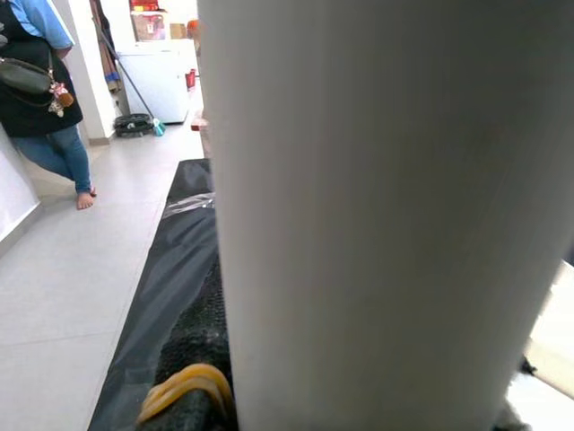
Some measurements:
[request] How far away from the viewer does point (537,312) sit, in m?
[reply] Roughly 0.057 m
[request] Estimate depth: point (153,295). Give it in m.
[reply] Roughly 0.409 m
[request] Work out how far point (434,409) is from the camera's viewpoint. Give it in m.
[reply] Roughly 0.061 m
